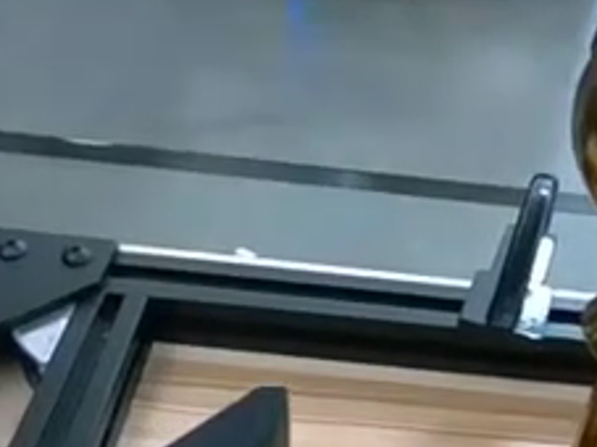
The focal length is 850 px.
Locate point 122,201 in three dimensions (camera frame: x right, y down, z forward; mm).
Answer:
(-364, -43, 1854)

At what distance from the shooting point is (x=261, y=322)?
0.290m

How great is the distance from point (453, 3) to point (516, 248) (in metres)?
2.515

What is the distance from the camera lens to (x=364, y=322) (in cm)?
27.9

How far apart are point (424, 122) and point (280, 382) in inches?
74.31

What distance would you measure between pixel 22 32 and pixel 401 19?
106.1 cm

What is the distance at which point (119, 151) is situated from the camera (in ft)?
6.578

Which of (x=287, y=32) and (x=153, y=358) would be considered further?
(x=287, y=32)

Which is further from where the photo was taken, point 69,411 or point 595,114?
point 69,411

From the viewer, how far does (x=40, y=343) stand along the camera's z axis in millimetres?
273

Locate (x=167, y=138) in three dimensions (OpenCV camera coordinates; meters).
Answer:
(-0.298, -0.194, 2.049)

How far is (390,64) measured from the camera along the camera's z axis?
92.52 inches

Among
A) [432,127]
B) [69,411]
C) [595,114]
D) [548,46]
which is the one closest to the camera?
[595,114]

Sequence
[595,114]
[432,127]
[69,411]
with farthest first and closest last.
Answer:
1. [432,127]
2. [69,411]
3. [595,114]

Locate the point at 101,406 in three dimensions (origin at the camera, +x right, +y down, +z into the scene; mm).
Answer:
(-58, 54, 257)

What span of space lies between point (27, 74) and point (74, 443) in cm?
215.6

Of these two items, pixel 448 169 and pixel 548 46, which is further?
pixel 548 46

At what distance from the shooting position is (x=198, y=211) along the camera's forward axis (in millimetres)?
1830

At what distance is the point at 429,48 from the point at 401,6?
0.908ft

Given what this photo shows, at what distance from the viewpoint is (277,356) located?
29.5cm

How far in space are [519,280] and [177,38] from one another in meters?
2.267

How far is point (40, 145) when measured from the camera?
202.0cm

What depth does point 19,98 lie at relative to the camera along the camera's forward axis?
7.148 ft
